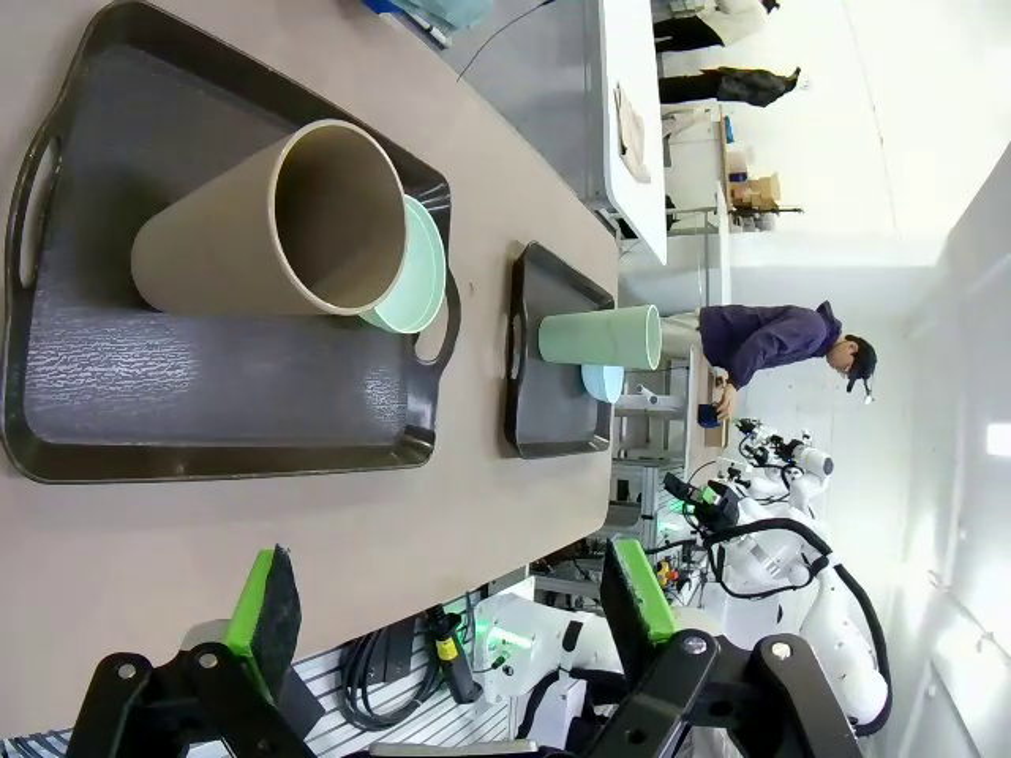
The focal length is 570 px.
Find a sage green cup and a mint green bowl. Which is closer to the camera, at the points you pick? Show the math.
Sage green cup: pixel (623, 335), depth: about 72.8 cm
Mint green bowl: pixel (413, 303), depth: about 46.9 cm
Comparison: 46.9 < 72.8
Answer: mint green bowl
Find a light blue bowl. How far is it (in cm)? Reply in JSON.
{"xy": [597, 382], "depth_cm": 91.9}
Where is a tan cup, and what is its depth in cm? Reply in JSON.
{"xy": [296, 232], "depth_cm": 31.2}
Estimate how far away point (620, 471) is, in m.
2.425
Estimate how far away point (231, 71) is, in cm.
32.6
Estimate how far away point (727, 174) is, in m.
4.019
